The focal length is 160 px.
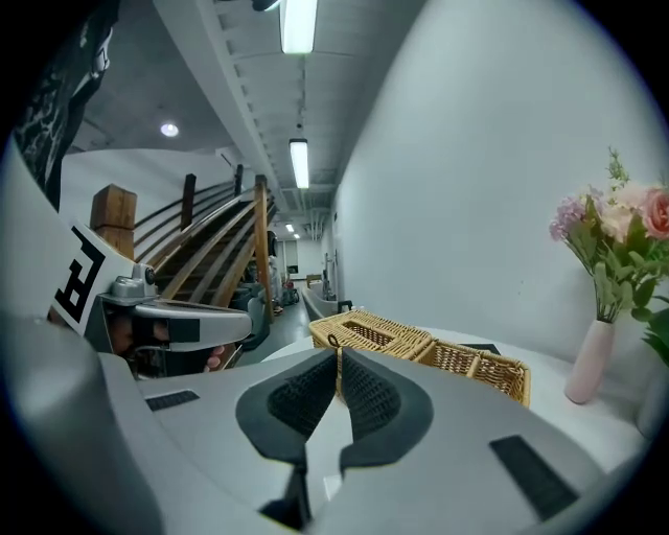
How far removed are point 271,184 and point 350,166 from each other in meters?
1.73

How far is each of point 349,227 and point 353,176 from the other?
64.1 centimetres

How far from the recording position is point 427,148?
20.58 inches

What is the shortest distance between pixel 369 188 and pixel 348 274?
1.31 metres

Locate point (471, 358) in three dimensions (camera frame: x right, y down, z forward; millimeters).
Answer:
(188, 124, 166)

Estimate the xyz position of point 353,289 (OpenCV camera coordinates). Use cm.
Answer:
(20.5, 25.1, 202.9)

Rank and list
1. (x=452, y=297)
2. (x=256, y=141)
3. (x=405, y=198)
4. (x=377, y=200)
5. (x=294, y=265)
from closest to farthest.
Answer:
(x=452, y=297) → (x=405, y=198) → (x=377, y=200) → (x=256, y=141) → (x=294, y=265)

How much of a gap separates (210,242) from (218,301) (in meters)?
0.55

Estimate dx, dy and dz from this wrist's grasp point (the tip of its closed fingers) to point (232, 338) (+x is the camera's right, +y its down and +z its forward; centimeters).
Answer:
(-9.0, 0.9, 1.9)

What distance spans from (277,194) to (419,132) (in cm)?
325.5

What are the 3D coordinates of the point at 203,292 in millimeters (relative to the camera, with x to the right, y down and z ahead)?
(-945, 151, 917)

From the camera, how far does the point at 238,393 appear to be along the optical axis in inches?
1.90

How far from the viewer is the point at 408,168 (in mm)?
683

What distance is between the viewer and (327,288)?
4.12 metres

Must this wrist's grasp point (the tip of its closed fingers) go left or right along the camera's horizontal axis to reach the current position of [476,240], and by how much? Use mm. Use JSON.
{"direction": "right", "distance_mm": 426}

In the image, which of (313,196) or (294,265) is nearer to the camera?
(313,196)

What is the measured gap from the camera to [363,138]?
1.21 m

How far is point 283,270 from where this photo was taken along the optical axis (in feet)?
15.28

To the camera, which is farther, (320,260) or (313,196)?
(320,260)

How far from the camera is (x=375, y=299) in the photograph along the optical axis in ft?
4.16

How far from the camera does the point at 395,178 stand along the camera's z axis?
2.659 feet

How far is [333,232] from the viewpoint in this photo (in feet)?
11.29

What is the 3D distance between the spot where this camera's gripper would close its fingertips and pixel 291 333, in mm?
2332

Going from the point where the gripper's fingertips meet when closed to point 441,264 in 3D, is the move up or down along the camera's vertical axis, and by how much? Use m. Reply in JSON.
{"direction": "up", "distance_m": 0.075}

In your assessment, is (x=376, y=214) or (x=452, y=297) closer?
(x=452, y=297)

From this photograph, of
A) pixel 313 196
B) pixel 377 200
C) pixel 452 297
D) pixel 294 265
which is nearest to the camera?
pixel 452 297

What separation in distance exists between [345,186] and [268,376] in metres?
2.35
